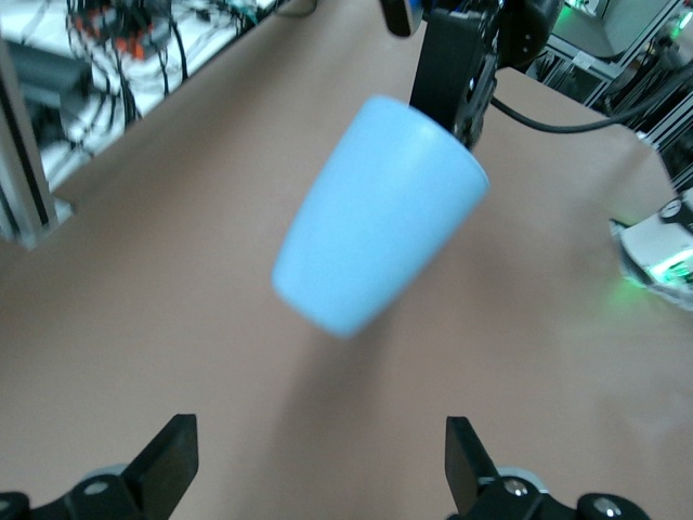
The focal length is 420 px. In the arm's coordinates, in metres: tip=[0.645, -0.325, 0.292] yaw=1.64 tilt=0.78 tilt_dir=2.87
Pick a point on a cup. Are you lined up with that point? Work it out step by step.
Cup: at (374, 217)
Where the gripper would land if lowered vertically: (243, 511)
Gap right in the image ≈ 0.019 m
Gap up in the image ≈ 0.098 m
Image right, in the arm's axes = (cos(yaw), sin(yaw)) = (cos(1.64), sin(1.64)) = (-0.069, 0.998)
Image up, in the arm's axes = (-sin(yaw), cos(yaw)) = (-0.998, -0.069)
Move = gap right × image right + gap up × image up = 0.019 × (-0.069, 0.998) + 0.098 × (-0.998, -0.069) = (-0.099, 0.012) m
Goal = tip + move = (0.645, -0.325) + (-0.099, 0.012) = (0.546, -0.313) m
Length of the move = √((-0.099)² + 0.012²) = 0.100 m
Lined up (within 0.02 m)? 0.100 ≥ 0.02, so no
